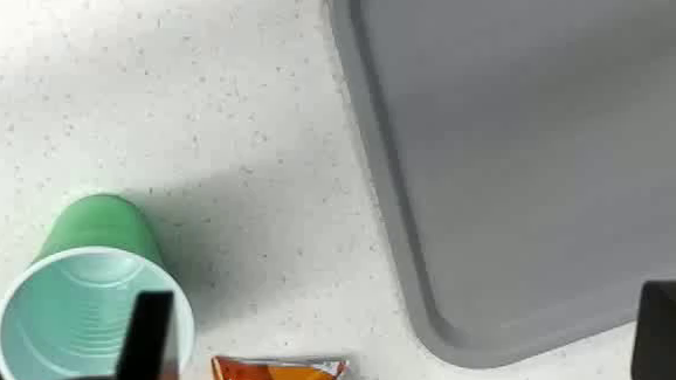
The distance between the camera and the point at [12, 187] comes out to 18.5 inches.
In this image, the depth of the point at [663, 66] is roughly 21.1 inches.
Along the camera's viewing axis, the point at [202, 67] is 18.6 inches out.
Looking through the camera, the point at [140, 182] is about 19.2 inches away.
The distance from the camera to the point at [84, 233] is 16.2 inches.
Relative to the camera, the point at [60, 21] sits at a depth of 17.6 inches.
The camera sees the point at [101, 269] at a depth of 19.5 inches.
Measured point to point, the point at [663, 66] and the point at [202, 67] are 10.8 inches apart.
